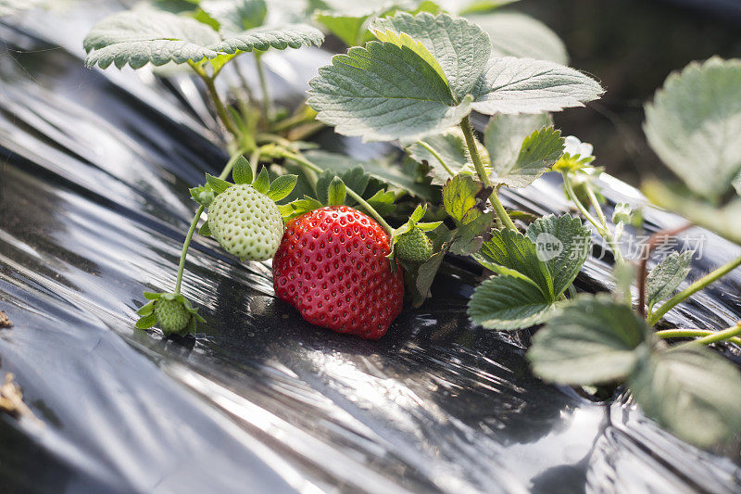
1. How far into the scene is the small green strawberry fruit seen at x=245, y=222, counting from the camera?
Maybe 8.6 inches.
2. Which lies at the greater depth: pixel x=28, y=409 or the serrated green leaf seen at x=180, y=40?
I think the serrated green leaf seen at x=180, y=40.
3. Could you tell me how far apart the ripe red strawberry seen at x=339, y=272 and the small green strawberry fruit seen at x=245, y=222 really are?
Just about 1.2 inches.
4. Does the ripe red strawberry seen at x=339, y=272 fall at a range of less than 5.2 inches from the camera? (Y/N)
N
5. What's the z-distance of pixel x=433, y=89 from the camera?
8.9 inches from the camera.
6. What depth would a depth sensor at the camera report for pixel x=29, y=240?
Estimated at 9.9 inches.
7. How far is pixel x=37, y=394 from where the picture was taken?
It's roughly 7.8 inches from the lens.
